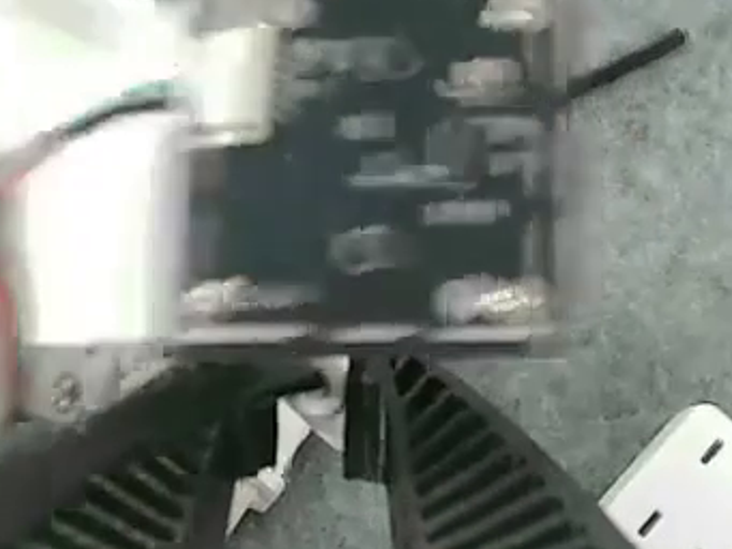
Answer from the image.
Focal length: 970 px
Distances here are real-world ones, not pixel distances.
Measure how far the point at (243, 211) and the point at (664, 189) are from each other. Approximately 202 millimeters
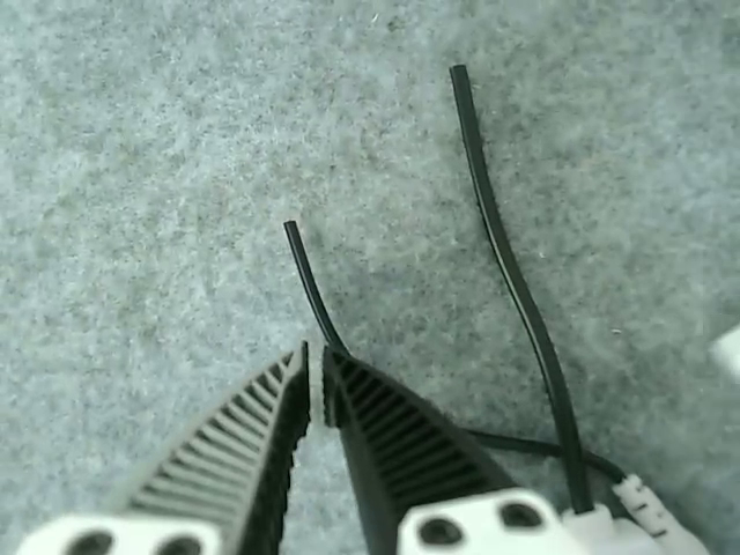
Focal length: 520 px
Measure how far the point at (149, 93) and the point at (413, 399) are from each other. Approximately 124 millimeters
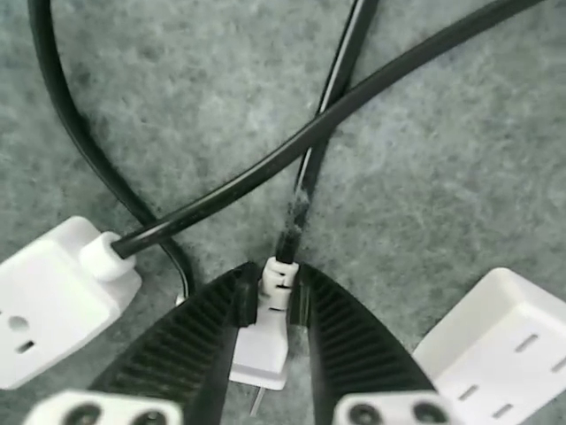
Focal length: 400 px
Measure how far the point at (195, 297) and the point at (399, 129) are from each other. Approximately 76 millimeters
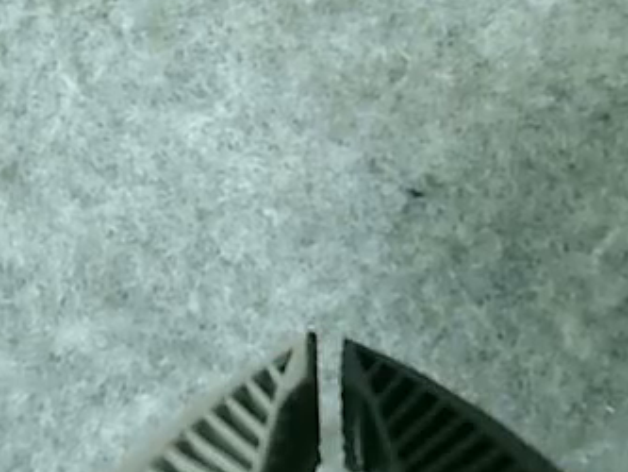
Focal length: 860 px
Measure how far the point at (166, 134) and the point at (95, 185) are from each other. Approximately 17 millimeters
